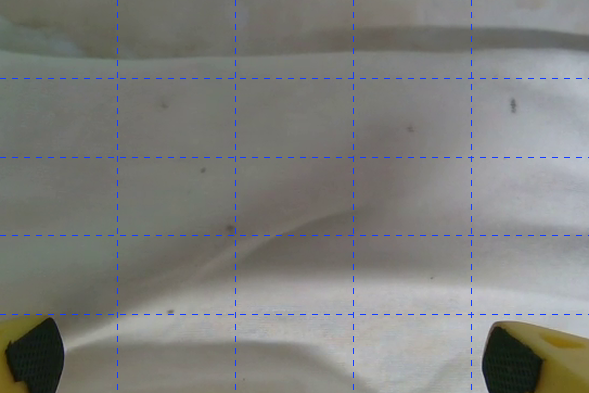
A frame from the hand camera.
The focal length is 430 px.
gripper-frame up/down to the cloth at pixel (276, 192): 15 millimetres up
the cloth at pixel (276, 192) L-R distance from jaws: 1 millimetre to the right
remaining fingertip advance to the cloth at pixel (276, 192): 43 millimetres
